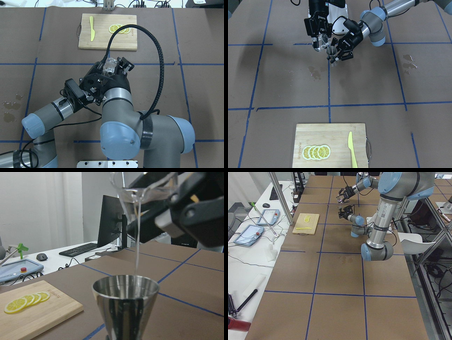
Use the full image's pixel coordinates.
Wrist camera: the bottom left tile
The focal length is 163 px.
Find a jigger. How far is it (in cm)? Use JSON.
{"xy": [125, 301], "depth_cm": 18.5}
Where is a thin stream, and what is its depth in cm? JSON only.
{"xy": [137, 242], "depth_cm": 18.4}
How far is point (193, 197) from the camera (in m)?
0.14
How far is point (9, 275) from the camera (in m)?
0.86
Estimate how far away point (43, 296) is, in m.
0.50
